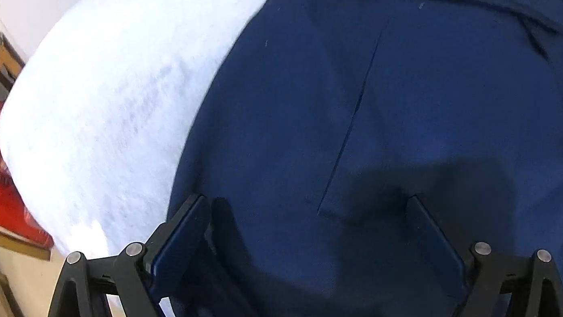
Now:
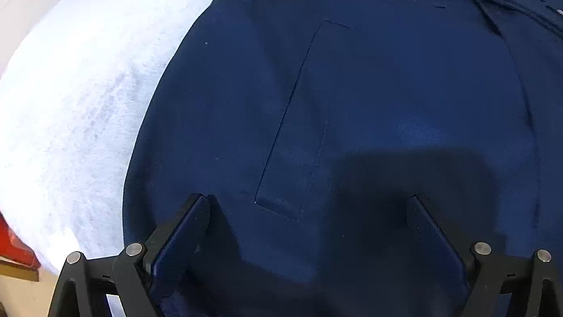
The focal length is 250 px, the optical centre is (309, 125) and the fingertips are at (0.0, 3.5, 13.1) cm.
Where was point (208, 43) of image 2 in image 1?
[267, 42]
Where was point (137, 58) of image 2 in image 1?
[185, 51]
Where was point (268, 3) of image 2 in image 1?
[324, 6]
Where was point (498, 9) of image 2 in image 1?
[543, 31]
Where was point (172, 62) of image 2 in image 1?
[228, 58]
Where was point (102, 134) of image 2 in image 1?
[143, 127]
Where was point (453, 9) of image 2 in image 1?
[502, 29]
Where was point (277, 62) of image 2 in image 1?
[342, 70]
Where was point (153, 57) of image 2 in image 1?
[203, 51]
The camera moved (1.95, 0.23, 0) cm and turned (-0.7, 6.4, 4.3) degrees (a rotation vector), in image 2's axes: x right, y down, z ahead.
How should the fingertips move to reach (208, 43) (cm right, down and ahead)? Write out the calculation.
Same point in image 1: (267, 42)
Lens distortion: too large to triangulate
Depth by eye: about 15.0 cm
Right of the camera: about -6.7 cm
Down from the camera: about -5.4 cm
From the fingertips = (right, down, depth) - fingertips = (-6.7, -5.4, 15.0) - (0.0, 3.5, 13.1) = (-6.7, -8.9, 1.9) cm
Between the fingers? no
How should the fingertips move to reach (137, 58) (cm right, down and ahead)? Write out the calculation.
Same point in image 1: (185, 51)
Lens distortion: too large to triangulate
Depth by eye: about 18.9 cm
Right of the camera: about -16.2 cm
Down from the camera: about -6.4 cm
From the fingertips = (right, down, depth) - fingertips = (-16.2, -6.4, 18.9) - (0.0, 3.5, 13.1) = (-16.2, -9.9, 5.8) cm
Between the fingers? no
